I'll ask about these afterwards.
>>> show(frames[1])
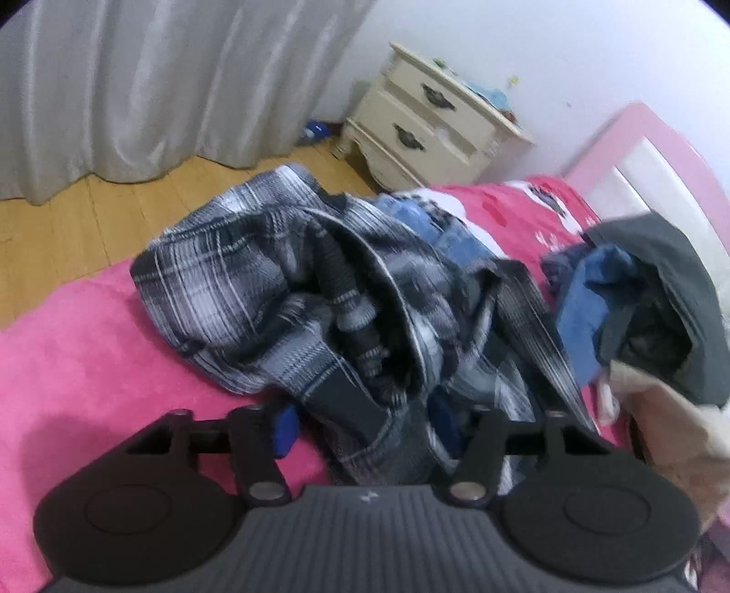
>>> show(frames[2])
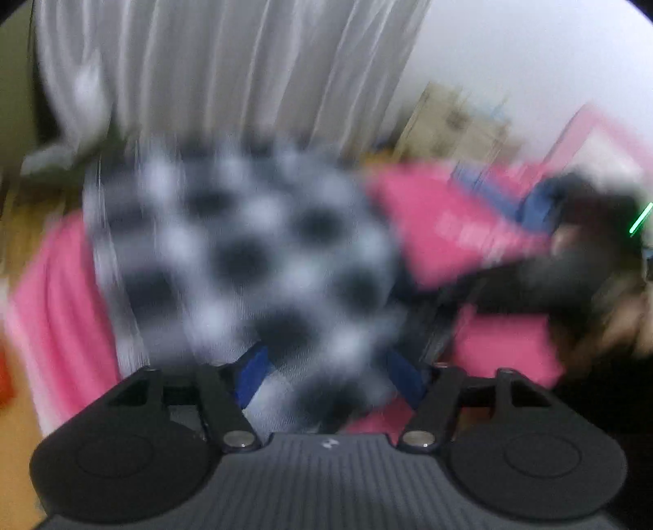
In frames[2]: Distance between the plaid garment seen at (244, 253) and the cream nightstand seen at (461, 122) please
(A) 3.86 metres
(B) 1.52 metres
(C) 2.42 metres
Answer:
(B)
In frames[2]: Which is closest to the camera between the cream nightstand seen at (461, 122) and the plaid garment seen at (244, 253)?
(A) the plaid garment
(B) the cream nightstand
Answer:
(A)
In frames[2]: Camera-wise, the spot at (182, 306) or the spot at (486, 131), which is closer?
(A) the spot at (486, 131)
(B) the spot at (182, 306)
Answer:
(B)
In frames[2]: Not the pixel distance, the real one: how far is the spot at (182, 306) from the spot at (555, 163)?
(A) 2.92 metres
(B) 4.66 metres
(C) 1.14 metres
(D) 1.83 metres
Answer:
(D)
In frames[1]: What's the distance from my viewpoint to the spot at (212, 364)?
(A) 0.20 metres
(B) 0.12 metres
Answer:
(B)
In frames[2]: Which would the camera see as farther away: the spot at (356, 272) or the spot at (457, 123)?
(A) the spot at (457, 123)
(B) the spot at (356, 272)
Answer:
(A)
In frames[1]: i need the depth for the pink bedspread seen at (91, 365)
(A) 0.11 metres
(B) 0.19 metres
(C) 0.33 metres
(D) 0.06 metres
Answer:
(A)
